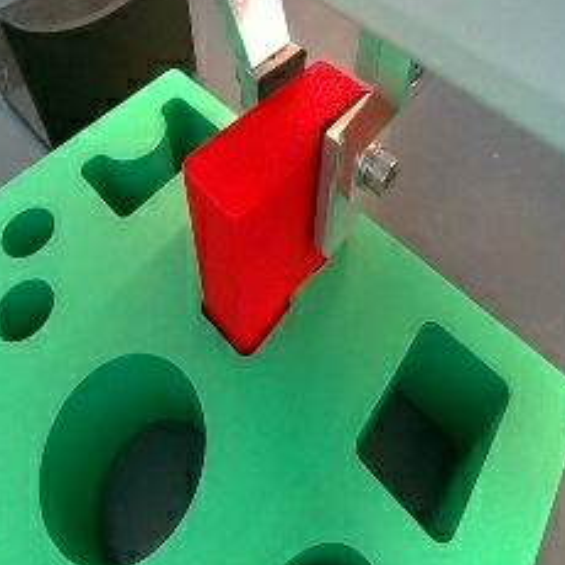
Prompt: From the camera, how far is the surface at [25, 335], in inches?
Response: Looks like 6.4 in.

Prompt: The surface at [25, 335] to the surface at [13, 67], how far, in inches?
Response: Just about 7.9 in.

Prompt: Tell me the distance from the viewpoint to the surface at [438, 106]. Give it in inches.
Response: Roughly 11.5 in.

